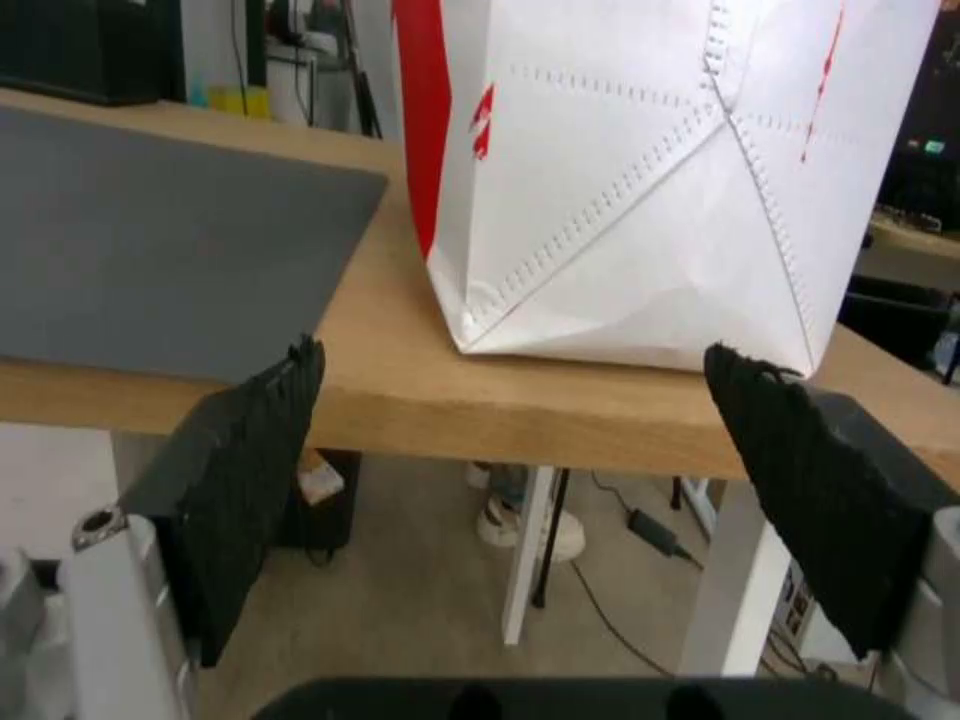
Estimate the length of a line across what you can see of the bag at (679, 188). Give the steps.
Physical size ≈ 22.4 cm
Edge pixels: (409, 188), (878, 188)
Apparent size = 878 - 409 = 469 px
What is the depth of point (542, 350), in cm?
21.8
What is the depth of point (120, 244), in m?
0.267
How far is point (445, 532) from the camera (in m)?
1.298
